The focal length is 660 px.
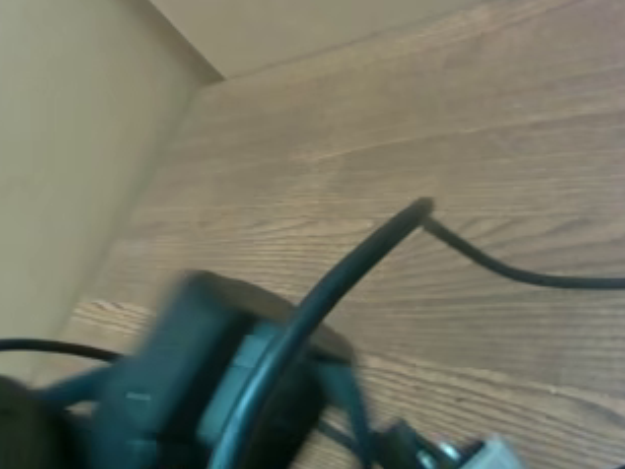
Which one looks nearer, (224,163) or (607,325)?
(607,325)

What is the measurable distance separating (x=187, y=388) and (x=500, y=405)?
0.276 metres

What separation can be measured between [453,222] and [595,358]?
16.4 cm

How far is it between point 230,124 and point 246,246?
25.5cm

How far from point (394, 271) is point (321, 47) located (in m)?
0.395

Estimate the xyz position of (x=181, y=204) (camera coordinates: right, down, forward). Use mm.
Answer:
(-173, -40, 851)

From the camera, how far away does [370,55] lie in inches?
29.93

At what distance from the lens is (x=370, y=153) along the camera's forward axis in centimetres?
65.6

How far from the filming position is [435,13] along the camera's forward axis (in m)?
0.721

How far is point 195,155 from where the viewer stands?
2.979ft

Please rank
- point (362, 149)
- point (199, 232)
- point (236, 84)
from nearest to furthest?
point (362, 149) → point (199, 232) → point (236, 84)

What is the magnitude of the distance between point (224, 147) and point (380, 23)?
0.245m

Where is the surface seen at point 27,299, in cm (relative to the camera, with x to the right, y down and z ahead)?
(-38.5, 8.7, 84.1)

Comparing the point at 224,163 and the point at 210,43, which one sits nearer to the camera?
the point at 224,163

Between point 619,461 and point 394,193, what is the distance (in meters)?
0.297

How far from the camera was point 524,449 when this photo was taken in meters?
0.397

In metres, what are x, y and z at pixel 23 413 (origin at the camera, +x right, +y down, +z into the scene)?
(-0.098, 0.060, 0.208)

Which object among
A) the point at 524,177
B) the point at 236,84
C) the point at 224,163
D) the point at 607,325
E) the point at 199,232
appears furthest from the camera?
the point at 236,84

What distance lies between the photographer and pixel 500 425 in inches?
16.28

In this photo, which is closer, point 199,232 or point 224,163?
point 199,232

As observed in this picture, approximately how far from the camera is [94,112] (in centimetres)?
91.7

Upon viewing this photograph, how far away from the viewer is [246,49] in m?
0.903

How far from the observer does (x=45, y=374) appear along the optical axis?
81.7 cm
